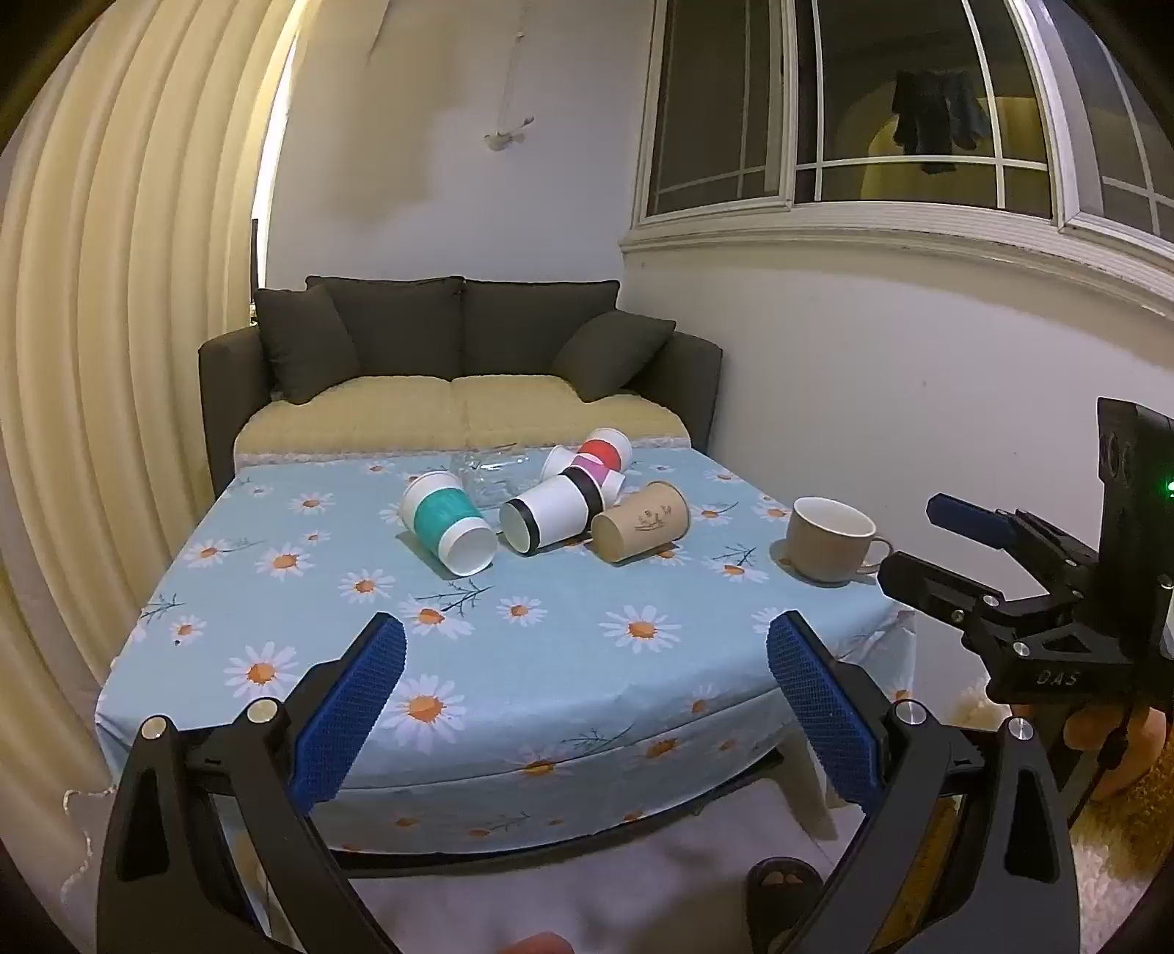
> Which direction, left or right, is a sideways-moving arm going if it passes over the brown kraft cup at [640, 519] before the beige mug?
right
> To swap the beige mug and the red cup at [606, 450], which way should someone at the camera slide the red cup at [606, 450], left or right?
right
